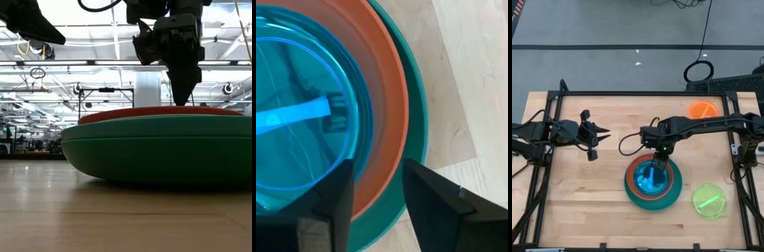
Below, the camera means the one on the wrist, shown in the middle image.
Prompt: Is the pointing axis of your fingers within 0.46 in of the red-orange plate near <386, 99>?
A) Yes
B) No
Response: B

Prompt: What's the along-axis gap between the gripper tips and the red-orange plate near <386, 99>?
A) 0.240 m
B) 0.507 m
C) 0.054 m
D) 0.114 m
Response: C

